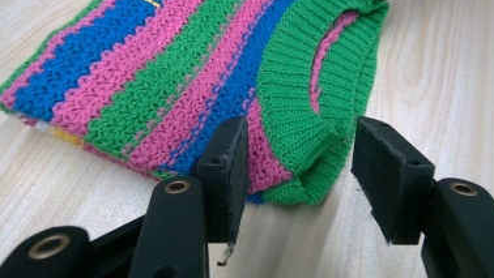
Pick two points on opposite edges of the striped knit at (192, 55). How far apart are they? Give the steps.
Real size ~ 12.4 cm
Edge pixels: (66, 25), (366, 98)
Size in the image = sqrt((366 - 66)**2 + (98 - 25)**2) = 309 px
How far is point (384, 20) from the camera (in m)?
0.168
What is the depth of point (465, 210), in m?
0.056
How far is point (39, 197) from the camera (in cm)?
10.9
